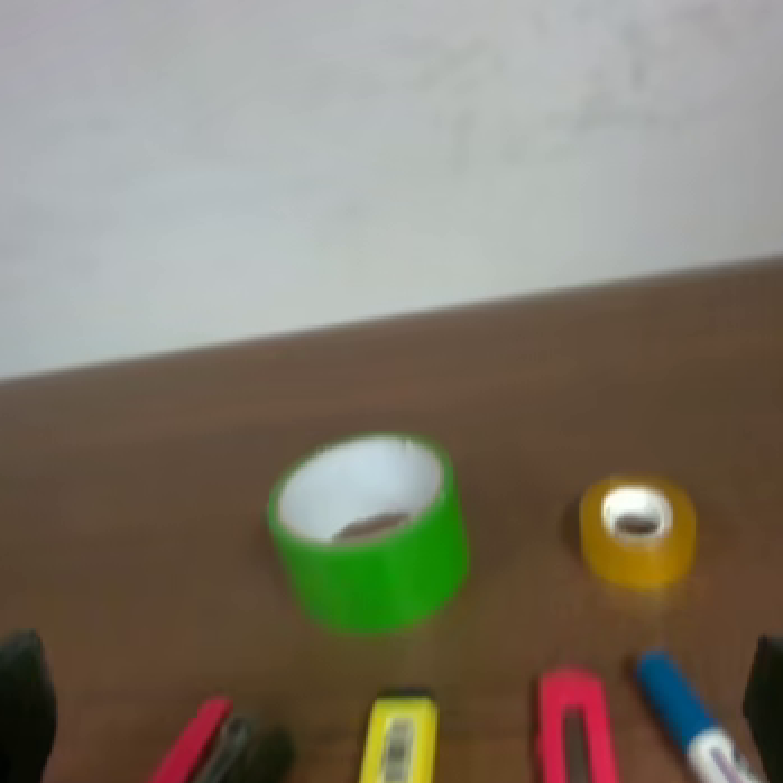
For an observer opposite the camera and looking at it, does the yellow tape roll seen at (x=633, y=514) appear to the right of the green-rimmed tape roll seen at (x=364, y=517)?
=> No
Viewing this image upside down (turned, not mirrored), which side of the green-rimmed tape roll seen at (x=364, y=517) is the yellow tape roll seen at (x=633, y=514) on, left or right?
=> Left
